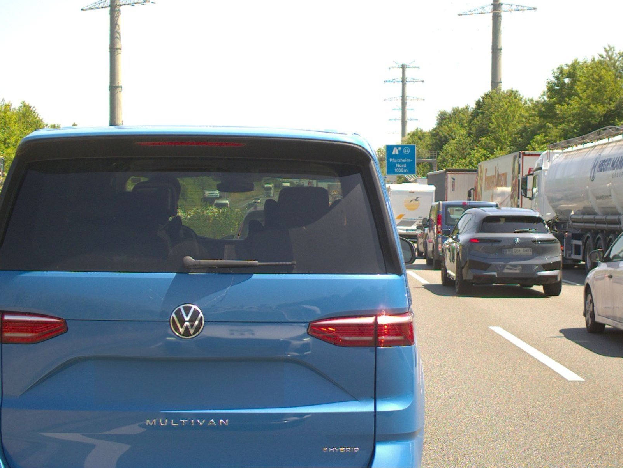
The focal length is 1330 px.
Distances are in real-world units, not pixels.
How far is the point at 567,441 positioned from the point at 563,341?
7360 mm

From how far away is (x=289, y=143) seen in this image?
510 cm

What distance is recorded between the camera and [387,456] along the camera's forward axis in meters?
5.08

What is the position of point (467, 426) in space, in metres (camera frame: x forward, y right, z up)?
(9.65, 1.13, -1.38)

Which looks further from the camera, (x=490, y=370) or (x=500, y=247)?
(x=500, y=247)

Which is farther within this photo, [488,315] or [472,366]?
[488,315]

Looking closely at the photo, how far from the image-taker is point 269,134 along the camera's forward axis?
213 inches

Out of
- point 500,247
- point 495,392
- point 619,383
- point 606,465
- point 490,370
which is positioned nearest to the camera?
point 606,465

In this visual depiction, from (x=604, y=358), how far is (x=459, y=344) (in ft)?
6.54

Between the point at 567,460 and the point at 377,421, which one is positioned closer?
the point at 377,421

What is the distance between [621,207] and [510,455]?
2577cm

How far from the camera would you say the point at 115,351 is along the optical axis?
16.3 ft

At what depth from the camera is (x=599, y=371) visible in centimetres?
1307

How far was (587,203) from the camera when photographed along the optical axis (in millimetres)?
37296

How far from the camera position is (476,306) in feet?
73.0

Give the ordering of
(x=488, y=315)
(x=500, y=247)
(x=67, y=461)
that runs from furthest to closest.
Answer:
(x=500, y=247), (x=488, y=315), (x=67, y=461)

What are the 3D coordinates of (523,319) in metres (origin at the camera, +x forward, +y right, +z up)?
(19.61, 3.12, -1.25)

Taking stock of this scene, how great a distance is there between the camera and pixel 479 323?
1889cm

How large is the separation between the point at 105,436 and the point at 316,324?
889 millimetres

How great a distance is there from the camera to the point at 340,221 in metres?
5.15

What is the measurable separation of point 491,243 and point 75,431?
20.4 meters

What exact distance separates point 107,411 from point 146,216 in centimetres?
90

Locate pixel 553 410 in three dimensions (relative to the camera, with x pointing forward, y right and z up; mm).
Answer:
(10596, 1928, -1390)
